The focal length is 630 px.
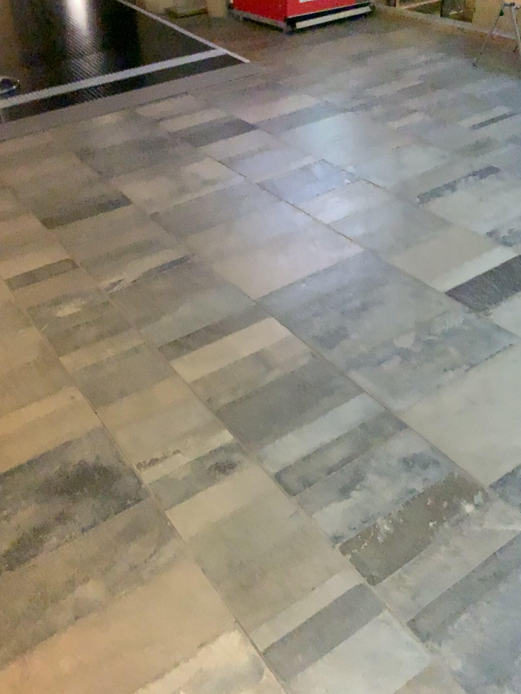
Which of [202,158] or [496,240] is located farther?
[202,158]

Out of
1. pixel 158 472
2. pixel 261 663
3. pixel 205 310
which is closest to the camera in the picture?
pixel 261 663

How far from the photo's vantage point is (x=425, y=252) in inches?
106

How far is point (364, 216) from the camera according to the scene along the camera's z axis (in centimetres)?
296

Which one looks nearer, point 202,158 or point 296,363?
point 296,363

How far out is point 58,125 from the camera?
4.22 m

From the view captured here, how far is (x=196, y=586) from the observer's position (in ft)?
5.04

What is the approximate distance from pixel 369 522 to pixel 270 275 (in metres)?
1.26

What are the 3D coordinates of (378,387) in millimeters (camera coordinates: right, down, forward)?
(390, 132, 2053)

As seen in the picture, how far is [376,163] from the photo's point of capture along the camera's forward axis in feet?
11.2

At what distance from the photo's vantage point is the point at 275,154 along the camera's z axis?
3.60m

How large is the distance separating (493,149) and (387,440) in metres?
2.32

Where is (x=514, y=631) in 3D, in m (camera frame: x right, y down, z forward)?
(0.57, 0.64, 1.40)

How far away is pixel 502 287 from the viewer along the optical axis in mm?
2436

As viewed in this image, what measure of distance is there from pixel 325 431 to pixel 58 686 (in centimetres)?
97

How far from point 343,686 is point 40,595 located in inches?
29.9

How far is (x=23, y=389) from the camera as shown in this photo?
215cm

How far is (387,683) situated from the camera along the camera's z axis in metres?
1.34

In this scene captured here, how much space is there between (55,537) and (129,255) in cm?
147

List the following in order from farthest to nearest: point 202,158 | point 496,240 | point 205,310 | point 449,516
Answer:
point 202,158, point 496,240, point 205,310, point 449,516

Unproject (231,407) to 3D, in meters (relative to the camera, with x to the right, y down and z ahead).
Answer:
(-0.09, 0.20, 2.02)

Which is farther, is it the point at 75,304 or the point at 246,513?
the point at 75,304

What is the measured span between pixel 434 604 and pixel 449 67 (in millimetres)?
4476
